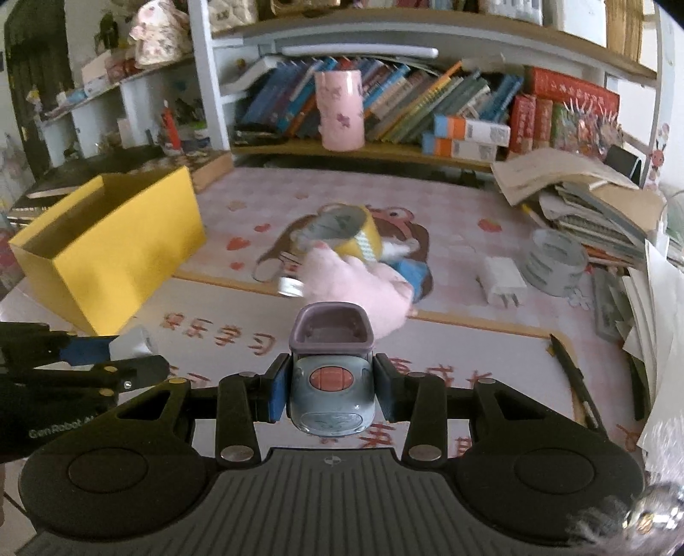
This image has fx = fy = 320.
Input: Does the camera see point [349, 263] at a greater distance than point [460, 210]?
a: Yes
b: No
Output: b
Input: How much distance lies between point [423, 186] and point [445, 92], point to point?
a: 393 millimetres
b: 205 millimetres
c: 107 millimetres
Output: b
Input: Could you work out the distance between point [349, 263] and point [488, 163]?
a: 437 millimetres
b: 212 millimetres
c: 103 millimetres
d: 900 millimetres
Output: a
